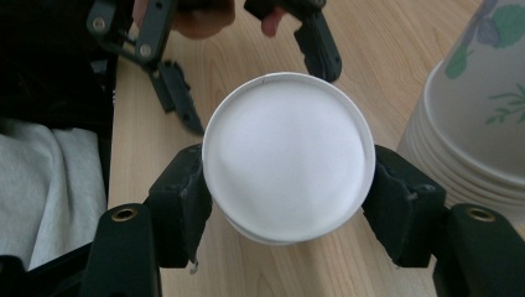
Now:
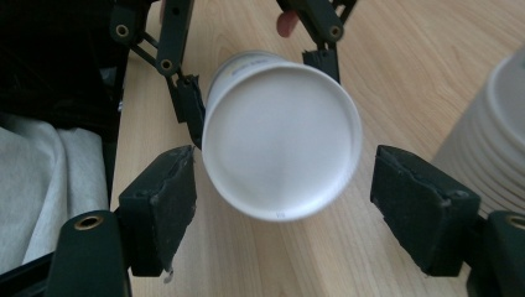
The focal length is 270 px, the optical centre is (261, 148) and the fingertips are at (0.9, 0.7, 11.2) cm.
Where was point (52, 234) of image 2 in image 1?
[56, 231]
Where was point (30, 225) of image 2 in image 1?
[37, 224]
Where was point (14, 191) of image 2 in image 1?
[17, 196]
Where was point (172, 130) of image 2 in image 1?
[161, 125]
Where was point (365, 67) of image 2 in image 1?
[345, 54]
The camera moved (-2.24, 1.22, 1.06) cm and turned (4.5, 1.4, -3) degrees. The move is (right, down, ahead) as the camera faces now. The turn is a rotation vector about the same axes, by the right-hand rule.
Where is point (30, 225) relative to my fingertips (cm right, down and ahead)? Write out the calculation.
Same point in image 1: (37, 224)
Lens distortion: small
Corrected for the turn = (37, 224) rotated by (-4.5, -1.4, 3) degrees = (15, 237)
Shift in x = 15 − 30 = -15 px
Pixels from centre = 15 − 261 = -246 px
Depth = (focal length × move right − pixels from centre × move ahead) / shift = (270 × (-2.24) − (-246) × 1.06) / (-15) = (-604.8 − (-260.76)) / (-15) = -344.04 / (-15) = 22.9 cm
Right of the camera ≈ -19.9 cm
Down from the camera ≈ 6.7 cm
Offset = (right, down, depth) − fingertips = (-19.9, 6.7, 22.9) − (0.9, 0.7, 11.2) = (-20.8, 6.0, 11.7) cm
Between the fingers? no
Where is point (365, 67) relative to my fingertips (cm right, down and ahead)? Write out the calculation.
Same point in image 1: (345, 54)
Lens distortion: small
Corrected for the turn = (345, 54) rotated by (-4.5, -1.4, 3) degrees = (340, 82)
Shift in x = 340 − 365 = -25 px
Pixels from centre = 340 − 261 = 79 px
Depth = (focal length × move right − pixels from centre × move ahead) / shift = (270 × (-2.24) − 79 × 1.06) / (-25) = (-604.8 − 83.74) / (-25) = -688.54 / (-25) = 27.5 cm
Right of the camera = (x − centre x) × depth / focal length = (365 − 261) × 27.5 / 270 = 10.6 cm
Down from the camera = (y − centre y) × depth / focal length = (67 − 148) × 27.5 / 270 = -8.2 cm
Offset = (right, down, depth) − fingertips = (10.6, -8.2, 27.5) − (0.9, 0.7, 11.2) = (9.7, -8.9, 16.3) cm
Between the fingers? no
